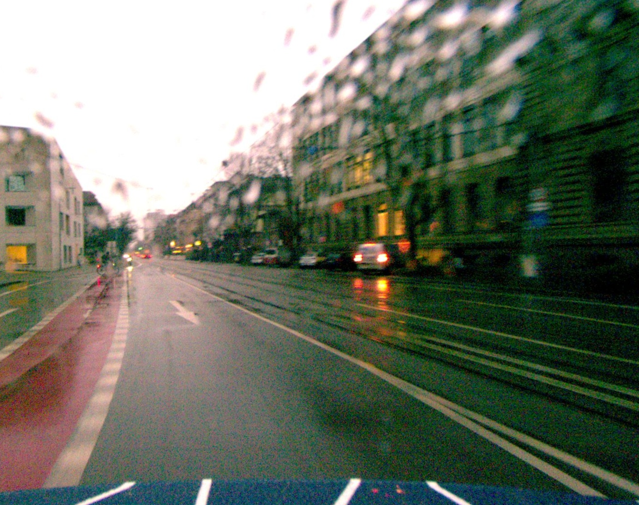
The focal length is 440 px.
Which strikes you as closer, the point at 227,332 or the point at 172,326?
the point at 227,332

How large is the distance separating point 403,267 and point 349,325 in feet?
66.4

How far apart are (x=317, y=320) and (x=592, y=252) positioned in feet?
58.4

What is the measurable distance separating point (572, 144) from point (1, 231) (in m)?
42.3

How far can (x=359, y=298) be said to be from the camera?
1513 cm

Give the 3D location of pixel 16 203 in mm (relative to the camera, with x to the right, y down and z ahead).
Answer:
(-28281, -4719, 35776)

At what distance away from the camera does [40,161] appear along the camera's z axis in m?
36.7

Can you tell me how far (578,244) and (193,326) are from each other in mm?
20439

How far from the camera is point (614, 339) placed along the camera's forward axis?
8805 mm

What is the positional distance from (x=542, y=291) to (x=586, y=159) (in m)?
9.21

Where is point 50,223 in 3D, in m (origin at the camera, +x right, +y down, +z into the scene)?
(-25.48, -2.84, 37.07)

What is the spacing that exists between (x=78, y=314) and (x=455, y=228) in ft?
86.8

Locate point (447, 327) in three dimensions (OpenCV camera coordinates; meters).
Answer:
(2.37, 1.50, 9.67)

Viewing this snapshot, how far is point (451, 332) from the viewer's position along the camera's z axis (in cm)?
904

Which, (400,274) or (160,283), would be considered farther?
(400,274)

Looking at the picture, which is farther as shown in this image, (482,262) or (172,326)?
(482,262)

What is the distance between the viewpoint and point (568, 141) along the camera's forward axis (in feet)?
81.0

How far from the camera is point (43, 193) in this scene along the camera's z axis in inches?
1449

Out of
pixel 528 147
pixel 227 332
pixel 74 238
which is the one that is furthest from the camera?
pixel 74 238

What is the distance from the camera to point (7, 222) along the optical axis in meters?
35.5

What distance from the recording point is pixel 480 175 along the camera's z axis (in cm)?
3001

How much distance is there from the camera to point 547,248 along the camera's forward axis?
1008 inches

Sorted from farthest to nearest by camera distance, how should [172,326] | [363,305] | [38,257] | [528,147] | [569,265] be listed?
[38,257] > [528,147] > [569,265] > [363,305] > [172,326]
